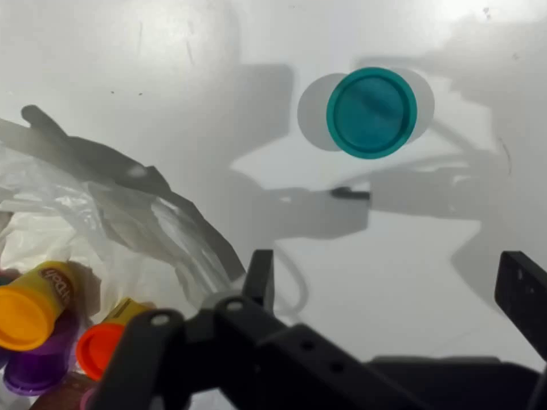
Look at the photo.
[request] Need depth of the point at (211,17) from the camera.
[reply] Around 27.5 centimeters.
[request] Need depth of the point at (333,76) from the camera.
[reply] Around 27.9 centimeters.
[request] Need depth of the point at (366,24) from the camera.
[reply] Around 26.5 centimeters.
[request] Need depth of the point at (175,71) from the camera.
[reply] Around 29.0 centimeters.
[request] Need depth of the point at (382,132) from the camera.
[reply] Around 23.7 centimeters.
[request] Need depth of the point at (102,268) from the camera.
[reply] Around 35.1 centimeters.
